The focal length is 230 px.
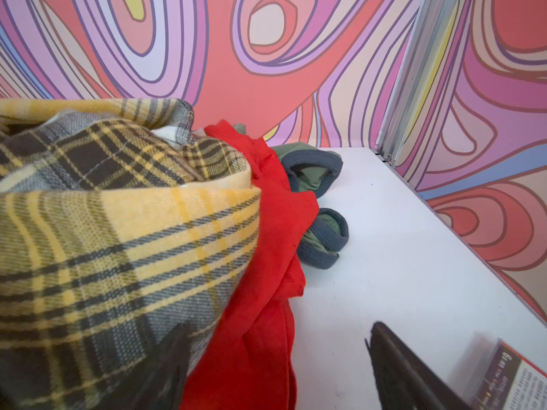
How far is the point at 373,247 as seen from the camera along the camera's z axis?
0.255 meters

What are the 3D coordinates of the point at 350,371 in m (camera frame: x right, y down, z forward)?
(0.055, 0.112, 0.164)

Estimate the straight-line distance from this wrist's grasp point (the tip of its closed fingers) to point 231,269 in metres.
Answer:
0.032

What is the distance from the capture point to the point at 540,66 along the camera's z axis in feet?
0.785

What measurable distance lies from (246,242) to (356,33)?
1.410 feet

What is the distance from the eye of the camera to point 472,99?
316 millimetres

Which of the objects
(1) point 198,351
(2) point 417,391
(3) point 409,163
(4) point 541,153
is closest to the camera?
(2) point 417,391

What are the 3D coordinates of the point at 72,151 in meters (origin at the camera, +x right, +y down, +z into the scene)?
(-0.104, -0.026, 0.120)

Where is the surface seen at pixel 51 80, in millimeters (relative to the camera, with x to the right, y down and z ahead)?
(-362, -191, 377)

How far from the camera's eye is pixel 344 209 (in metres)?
0.304

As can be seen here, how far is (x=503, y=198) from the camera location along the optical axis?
0.924 ft

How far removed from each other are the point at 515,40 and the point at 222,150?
14.44 inches

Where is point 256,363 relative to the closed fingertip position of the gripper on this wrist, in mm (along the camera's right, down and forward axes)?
(-11, 42, 48)

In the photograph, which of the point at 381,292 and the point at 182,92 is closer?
the point at 381,292

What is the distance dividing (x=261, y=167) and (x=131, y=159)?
0.149 meters

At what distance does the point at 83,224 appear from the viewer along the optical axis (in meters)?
0.092

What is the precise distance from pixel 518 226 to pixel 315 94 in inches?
13.61

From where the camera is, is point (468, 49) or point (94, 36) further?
point (94, 36)

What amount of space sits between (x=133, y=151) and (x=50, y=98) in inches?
16.74

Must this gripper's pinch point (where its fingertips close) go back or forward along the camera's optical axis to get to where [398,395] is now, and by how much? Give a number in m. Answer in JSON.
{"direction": "back", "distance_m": 0.021}

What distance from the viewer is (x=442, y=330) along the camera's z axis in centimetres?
18.9

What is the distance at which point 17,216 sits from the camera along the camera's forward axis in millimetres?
90

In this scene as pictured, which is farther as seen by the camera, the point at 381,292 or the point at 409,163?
the point at 409,163

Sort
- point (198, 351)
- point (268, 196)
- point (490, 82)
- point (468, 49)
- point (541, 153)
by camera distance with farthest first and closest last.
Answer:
point (468, 49), point (490, 82), point (541, 153), point (268, 196), point (198, 351)

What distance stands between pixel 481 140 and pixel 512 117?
41 millimetres

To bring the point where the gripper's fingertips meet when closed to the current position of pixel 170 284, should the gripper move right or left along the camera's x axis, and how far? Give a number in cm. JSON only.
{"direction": "left", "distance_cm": 4.4}

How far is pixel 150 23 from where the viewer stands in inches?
13.81
